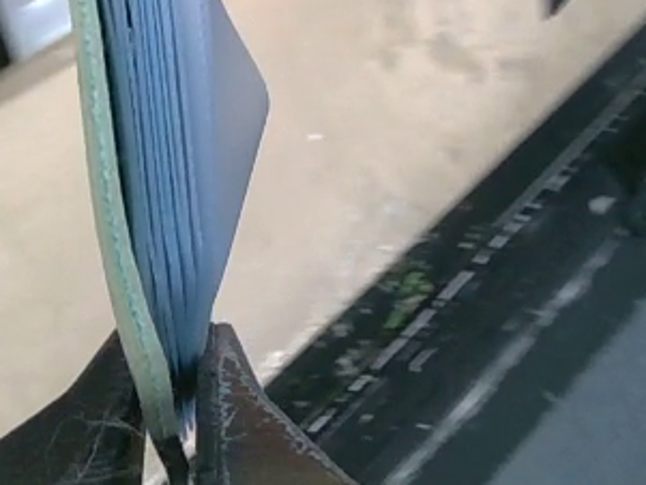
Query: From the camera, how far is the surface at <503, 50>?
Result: 61.9 centimetres
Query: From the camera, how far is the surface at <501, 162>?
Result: 60.9 centimetres
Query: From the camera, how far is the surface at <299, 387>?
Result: 52.5 centimetres
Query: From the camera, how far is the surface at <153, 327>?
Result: 11.3 centimetres
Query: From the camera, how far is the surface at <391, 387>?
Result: 54.9 centimetres
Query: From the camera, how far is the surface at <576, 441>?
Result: 60.4 centimetres
